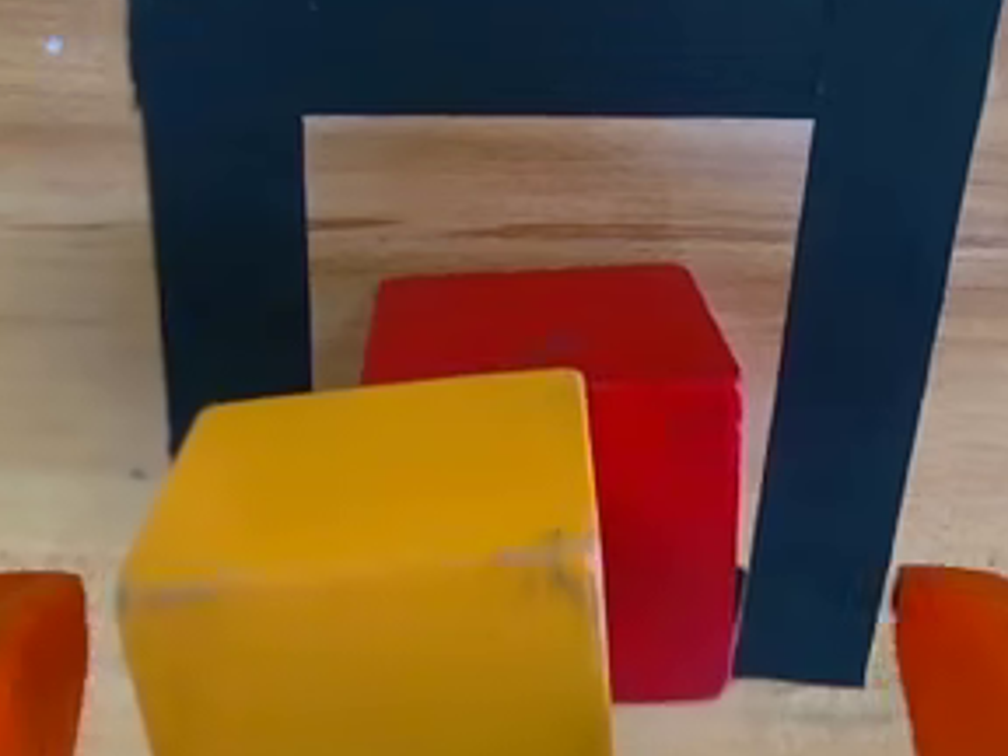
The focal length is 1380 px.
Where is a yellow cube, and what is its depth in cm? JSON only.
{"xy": [362, 656], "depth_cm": 10.9}
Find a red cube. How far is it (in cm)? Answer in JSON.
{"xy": [673, 519], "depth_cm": 14.7}
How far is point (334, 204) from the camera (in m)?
0.173
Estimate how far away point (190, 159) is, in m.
0.170
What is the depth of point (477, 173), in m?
0.170
